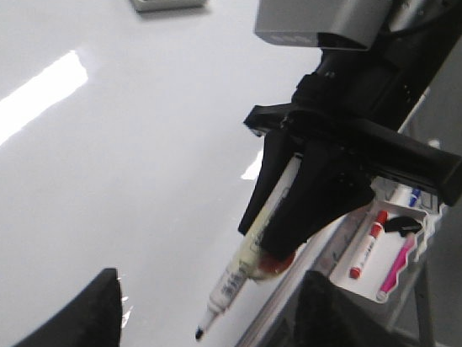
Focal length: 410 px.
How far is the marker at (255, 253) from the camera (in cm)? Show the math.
Real span ≈ 2.2 cm
Opposite edges: (241, 245), (273, 264)
Apparent span = √((273 - 241)² + (264 - 245)²) = 37 px
Depth = focal length × real span / apparent span = 410 × 2.2 / 37 = 24.4 cm
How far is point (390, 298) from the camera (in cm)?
56.9
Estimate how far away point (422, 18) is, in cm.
23.5
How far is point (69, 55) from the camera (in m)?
0.470
